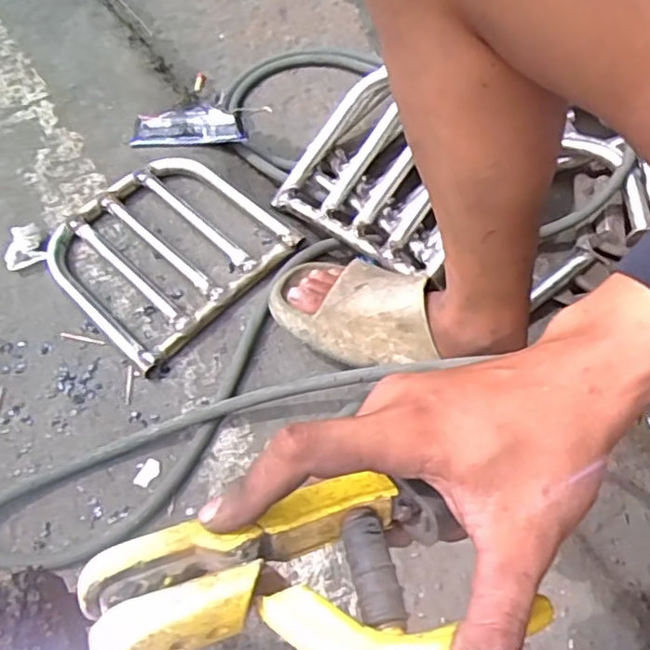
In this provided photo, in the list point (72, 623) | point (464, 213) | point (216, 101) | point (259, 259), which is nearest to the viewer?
point (72, 623)

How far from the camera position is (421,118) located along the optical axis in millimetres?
449

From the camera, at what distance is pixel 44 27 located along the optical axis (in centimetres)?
104.8

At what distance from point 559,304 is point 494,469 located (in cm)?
58.0

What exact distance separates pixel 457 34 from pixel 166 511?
19.37 inches

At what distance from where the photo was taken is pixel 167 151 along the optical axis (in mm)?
885

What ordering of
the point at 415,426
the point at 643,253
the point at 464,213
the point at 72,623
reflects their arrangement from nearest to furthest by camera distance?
the point at 415,426, the point at 643,253, the point at 72,623, the point at 464,213

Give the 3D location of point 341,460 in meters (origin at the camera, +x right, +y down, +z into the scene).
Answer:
(0.006, 0.051, 0.245)

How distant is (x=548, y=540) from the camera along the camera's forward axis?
0.783 feet

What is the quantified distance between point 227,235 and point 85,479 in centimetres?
32.2

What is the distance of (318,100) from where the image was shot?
997 mm

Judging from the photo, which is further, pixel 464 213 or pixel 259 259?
pixel 259 259

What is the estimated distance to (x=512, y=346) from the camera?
2.111 feet

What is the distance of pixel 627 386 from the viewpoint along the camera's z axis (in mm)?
257

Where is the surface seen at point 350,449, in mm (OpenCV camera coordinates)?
(10, 47, 246)

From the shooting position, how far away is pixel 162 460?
66.8 cm

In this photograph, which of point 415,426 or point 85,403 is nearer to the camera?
point 415,426

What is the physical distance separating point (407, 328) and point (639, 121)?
34.0 centimetres

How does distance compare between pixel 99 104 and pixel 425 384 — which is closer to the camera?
pixel 425 384

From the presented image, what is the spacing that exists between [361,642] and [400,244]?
1.899 feet

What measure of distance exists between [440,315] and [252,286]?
0.756 ft

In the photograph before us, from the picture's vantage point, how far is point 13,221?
0.843m

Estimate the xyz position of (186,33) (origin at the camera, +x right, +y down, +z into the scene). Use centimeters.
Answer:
(-23.0, -48.4, 109.1)
